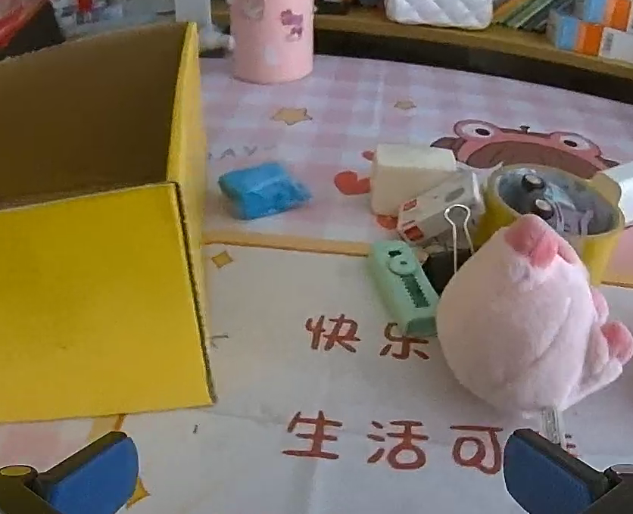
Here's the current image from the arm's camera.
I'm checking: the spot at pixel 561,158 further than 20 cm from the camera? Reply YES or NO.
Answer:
YES
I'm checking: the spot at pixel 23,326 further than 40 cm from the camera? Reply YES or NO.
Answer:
NO
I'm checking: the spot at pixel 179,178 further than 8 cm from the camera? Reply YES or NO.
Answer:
YES
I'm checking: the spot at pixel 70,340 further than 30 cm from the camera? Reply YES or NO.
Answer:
NO
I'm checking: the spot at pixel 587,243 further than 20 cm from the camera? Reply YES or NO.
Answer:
YES
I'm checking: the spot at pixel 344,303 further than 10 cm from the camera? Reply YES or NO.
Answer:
YES
